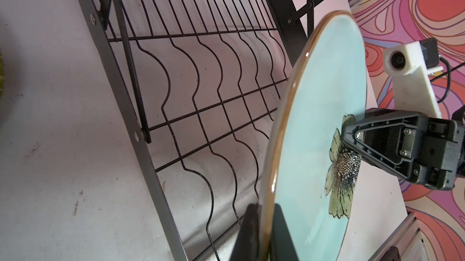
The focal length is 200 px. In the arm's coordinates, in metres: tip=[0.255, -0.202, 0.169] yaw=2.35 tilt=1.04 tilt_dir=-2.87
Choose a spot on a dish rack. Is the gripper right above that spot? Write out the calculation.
Dish rack: at (192, 16)
Spot straight below the gripper: (163, 205)
Offset right in the picture ≈ -0.005 m, after correcting for the viewing angle (in raw pixels, the point is right of the landing spot)
Offset up in the picture ≈ 0.216 m
Picture right, in the arm's axes = (cos(yaw), sin(yaw)) = (cos(2.35), sin(2.35)) = (-0.703, 0.711)
Picture up, in the arm's axes = (-sin(yaw), cos(yaw)) = (-0.711, -0.703)
Move = offset right · picture right + offset up · picture up = -0.005 · (-0.703, 0.711) + 0.216 · (-0.711, -0.703) = (-0.150, -0.155) m
Target = tip + move = (0.255, -0.202) + (-0.150, -0.155) = (0.105, -0.357) m
Distance to move = √((-0.150)² + (-0.155)²) = 0.216 m
Lined up (within 0.02 m)? 0.216 ≥ 0.02, so no
